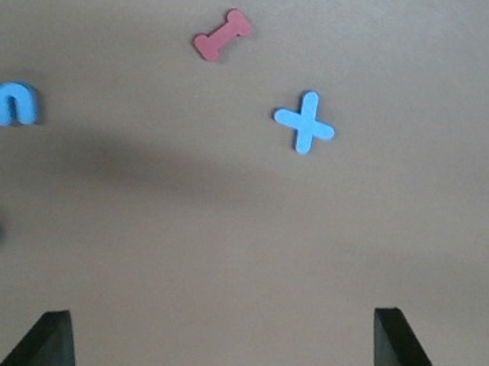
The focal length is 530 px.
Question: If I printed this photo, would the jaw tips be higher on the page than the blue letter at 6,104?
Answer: no

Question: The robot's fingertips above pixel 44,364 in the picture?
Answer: yes

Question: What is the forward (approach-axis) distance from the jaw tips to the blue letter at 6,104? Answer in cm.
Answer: 15.2 cm

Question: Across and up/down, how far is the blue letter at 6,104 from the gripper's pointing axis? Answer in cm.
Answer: 13.6 cm left and 5.6 cm up

